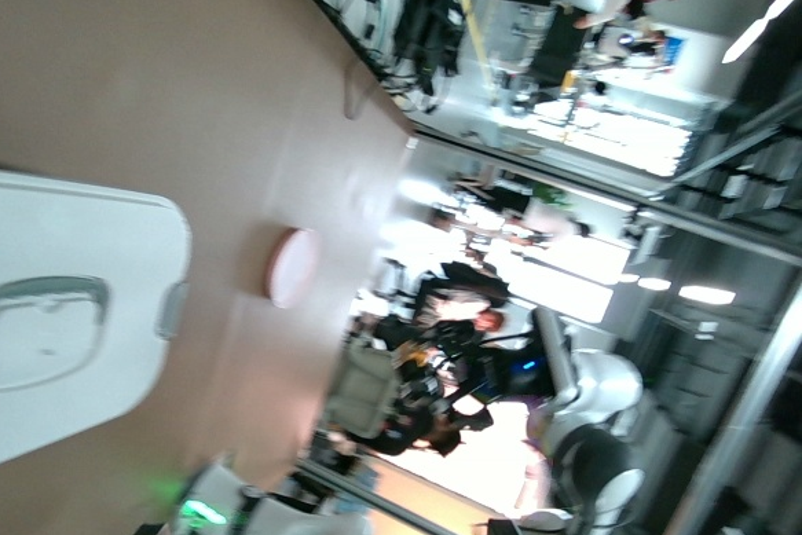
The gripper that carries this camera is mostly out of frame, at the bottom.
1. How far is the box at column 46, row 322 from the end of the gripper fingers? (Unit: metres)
0.367 meters in a straight line.
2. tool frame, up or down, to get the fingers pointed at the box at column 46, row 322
It's up.
